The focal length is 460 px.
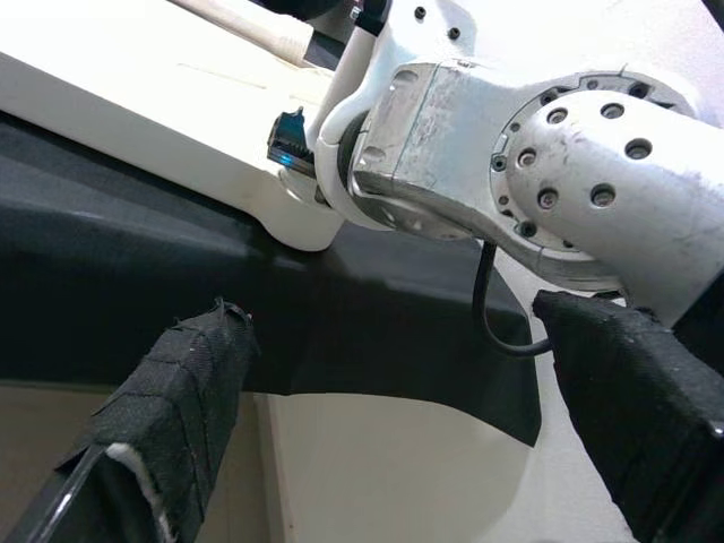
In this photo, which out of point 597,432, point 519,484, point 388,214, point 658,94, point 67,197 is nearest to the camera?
point 597,432

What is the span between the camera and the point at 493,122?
0.14 m

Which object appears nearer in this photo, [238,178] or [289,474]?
[238,178]

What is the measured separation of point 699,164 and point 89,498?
13.3cm

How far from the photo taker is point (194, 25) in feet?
1.48

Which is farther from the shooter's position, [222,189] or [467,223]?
[222,189]

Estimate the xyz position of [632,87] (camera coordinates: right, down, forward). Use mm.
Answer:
(72, -51, 125)

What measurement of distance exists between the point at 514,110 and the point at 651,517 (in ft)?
0.35

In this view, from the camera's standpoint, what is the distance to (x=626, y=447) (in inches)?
2.99

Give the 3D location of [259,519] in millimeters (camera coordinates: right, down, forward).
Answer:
(-203, 460, 860)

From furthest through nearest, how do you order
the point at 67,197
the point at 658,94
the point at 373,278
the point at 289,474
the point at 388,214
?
the point at 289,474 → the point at 373,278 → the point at 67,197 → the point at 388,214 → the point at 658,94

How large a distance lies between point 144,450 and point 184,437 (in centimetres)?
1.0

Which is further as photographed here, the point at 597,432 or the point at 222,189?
the point at 222,189

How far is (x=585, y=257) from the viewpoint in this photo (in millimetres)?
123

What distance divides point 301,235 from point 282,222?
0.01 metres

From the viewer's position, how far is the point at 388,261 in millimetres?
340

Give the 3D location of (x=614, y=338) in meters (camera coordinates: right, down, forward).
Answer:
(0.043, 0.011, 0.081)

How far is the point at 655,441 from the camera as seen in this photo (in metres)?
0.07

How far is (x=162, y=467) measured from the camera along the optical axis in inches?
2.61

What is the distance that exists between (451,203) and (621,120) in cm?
4.9

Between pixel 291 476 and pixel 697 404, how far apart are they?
86.6cm

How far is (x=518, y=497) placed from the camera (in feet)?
1.35

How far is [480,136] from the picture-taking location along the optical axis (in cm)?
13.9
